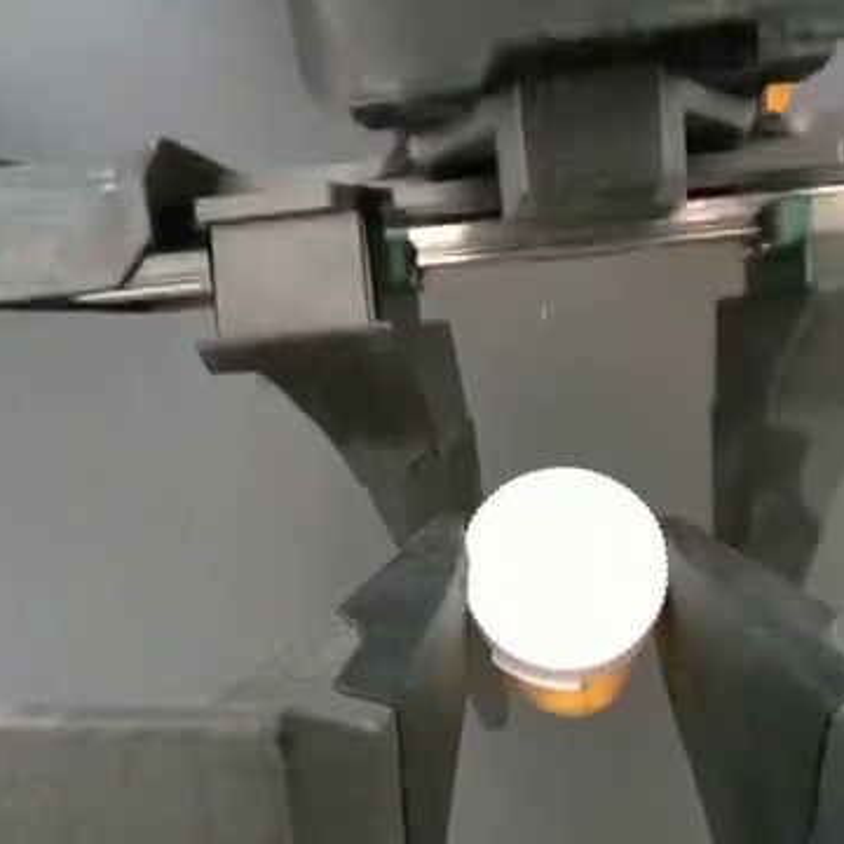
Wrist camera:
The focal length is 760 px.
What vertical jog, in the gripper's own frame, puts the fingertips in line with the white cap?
Up by 0.8 centimeters
